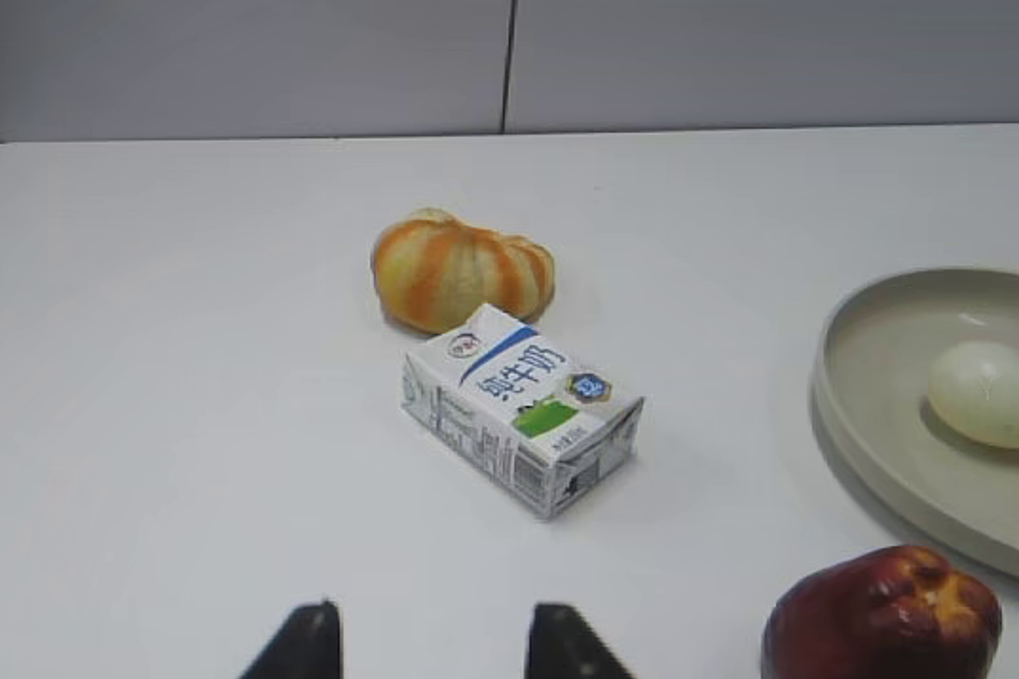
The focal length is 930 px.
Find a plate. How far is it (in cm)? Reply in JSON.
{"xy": [953, 484], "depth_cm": 41.8}
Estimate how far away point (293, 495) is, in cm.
42.8
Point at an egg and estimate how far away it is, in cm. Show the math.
Location: (974, 374)
Opposite edges: (973, 342), (973, 440)
Apparent span = 440 - 342 = 98 px
Real span ≈ 4.5 cm
Distance = focal length · real span / apparent span = 930 · 4.5 / 98 = 42.7 cm
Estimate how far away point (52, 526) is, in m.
0.42
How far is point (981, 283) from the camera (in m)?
0.48
